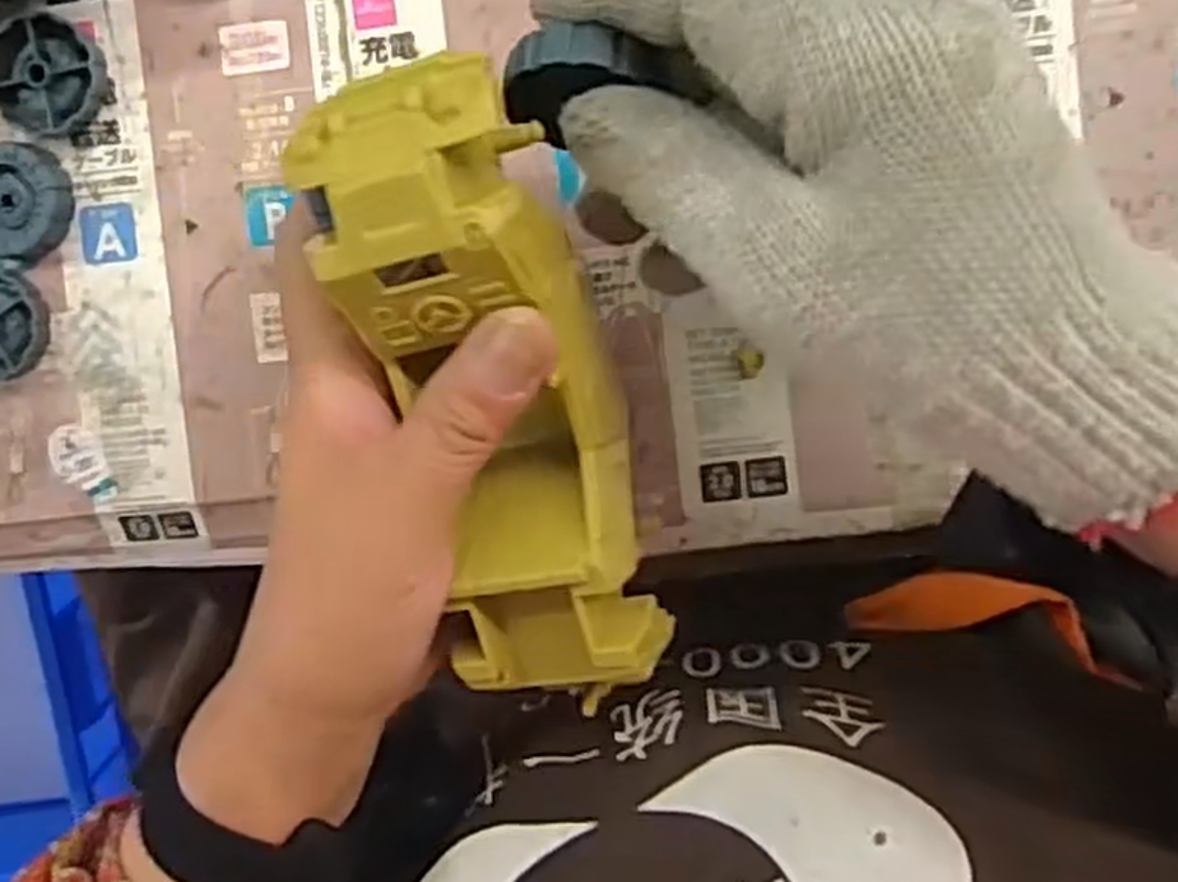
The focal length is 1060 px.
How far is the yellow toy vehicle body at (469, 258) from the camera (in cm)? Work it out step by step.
Edges: (378, 71), (590, 699)
Actual span ≈ 16.5 cm
Apparent span = √((590 − 378)² + (699 − 71)²) = 663 px
Depth = focal length × actual span ÷ apparent span = 1060 × 16.5 ÷ 663 = 26.4 cm
